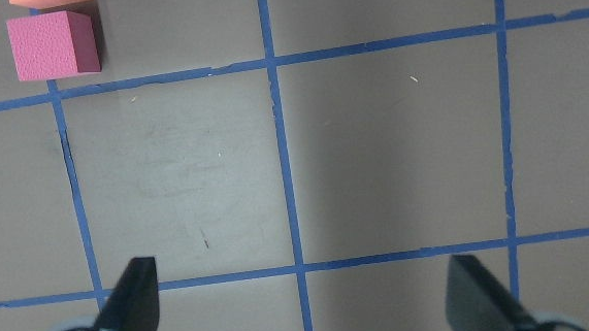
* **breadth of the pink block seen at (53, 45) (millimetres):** 79
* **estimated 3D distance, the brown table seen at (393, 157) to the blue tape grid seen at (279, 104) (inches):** 5.4
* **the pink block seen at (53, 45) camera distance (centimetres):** 46.0
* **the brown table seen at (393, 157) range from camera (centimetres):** 52.8
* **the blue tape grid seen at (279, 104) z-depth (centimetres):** 52.1
